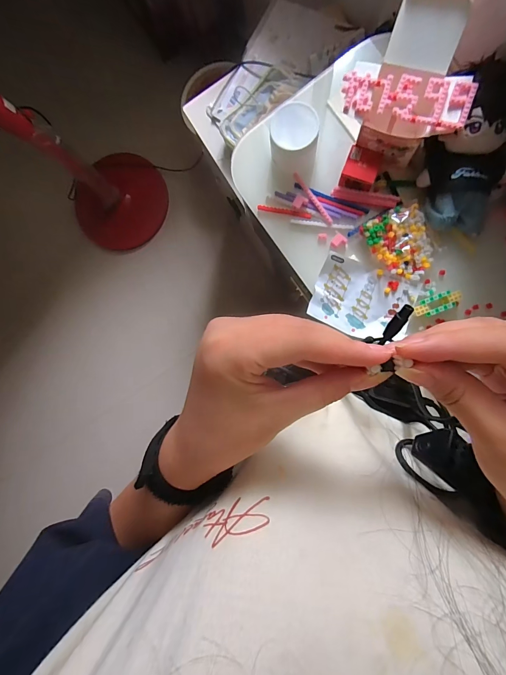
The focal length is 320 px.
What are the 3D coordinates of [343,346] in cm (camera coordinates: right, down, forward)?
(4.3, 0.4, 15.2)

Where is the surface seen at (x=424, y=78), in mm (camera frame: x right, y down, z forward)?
(235, -356, 435)

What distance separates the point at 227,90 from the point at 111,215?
78.8cm

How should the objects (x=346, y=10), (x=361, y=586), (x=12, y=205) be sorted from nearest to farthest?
1. (x=361, y=586)
2. (x=346, y=10)
3. (x=12, y=205)

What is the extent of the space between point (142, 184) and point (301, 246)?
1026 mm

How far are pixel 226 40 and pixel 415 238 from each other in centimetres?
110.1

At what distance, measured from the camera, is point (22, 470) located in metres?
1.50

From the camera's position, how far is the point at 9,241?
3.809ft

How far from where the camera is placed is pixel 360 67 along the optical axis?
18.03 inches

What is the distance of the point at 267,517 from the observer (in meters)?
0.17

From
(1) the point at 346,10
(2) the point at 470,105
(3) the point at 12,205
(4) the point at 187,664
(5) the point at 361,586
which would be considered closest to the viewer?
(4) the point at 187,664

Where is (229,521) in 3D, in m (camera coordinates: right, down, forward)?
(-0.013, 0.101, 0.175)

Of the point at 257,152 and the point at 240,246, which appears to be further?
the point at 240,246

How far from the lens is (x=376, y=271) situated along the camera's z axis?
1.773 ft

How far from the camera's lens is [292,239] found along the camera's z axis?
0.56 metres

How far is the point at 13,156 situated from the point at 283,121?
1.09 m

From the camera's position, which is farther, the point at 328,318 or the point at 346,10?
the point at 346,10

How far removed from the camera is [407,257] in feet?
1.71

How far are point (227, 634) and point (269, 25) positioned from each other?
101.7 centimetres

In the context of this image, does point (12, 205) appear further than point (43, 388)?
No

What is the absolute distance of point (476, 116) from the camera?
43.3 centimetres

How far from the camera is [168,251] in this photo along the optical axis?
141.1 cm

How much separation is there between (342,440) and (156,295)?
125.3 cm
